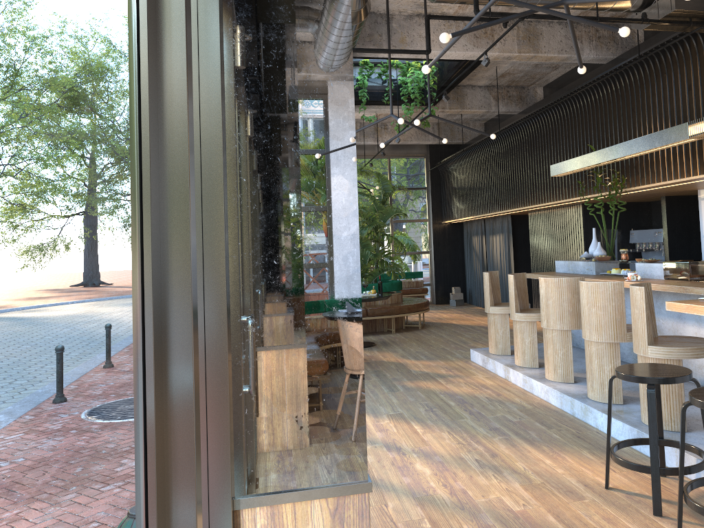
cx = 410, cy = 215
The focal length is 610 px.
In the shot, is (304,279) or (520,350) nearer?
(304,279)

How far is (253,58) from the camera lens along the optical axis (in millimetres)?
1788

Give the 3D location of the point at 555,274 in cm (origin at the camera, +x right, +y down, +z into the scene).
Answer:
(177, 73, 744)

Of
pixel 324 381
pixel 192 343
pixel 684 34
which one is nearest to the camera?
pixel 192 343

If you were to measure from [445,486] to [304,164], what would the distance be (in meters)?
2.67

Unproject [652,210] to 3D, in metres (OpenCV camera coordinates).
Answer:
(3.87, -0.08, 9.78)

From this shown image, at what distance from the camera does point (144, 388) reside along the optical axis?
0.87 metres

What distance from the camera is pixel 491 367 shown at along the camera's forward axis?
6.95 meters

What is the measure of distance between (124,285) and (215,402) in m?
0.98

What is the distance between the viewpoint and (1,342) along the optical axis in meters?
0.42

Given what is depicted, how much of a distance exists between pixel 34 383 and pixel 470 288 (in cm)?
1463

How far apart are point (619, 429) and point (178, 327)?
4150 millimetres

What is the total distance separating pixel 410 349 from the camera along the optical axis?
28.6ft

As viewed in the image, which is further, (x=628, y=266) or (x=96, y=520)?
(x=628, y=266)

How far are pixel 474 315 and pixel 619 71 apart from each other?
701cm

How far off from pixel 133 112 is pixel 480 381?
239 inches

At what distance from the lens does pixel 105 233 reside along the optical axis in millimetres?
691

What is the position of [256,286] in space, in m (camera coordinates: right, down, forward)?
(-0.44, 0.20, 1.75)

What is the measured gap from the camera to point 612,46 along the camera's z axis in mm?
8492

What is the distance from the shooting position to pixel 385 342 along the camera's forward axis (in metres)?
9.44

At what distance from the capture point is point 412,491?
12.0 feet

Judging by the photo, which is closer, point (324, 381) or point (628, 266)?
point (324, 381)

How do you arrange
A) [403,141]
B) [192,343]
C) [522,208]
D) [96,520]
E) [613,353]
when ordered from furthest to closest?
[403,141], [522,208], [613,353], [192,343], [96,520]
